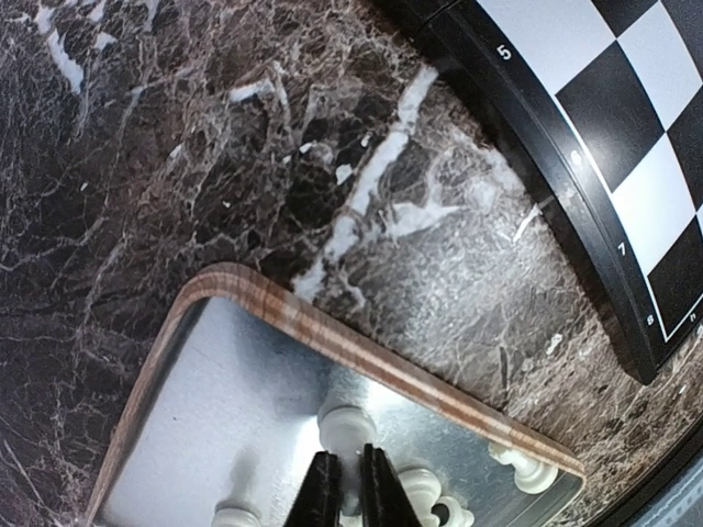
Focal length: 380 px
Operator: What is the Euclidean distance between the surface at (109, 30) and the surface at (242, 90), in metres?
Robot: 0.05 metres.
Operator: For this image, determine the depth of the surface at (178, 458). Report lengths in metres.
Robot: 0.11 metres.
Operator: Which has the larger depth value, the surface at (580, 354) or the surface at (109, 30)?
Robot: The surface at (580, 354).
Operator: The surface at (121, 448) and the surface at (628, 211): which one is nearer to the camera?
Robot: The surface at (628, 211).
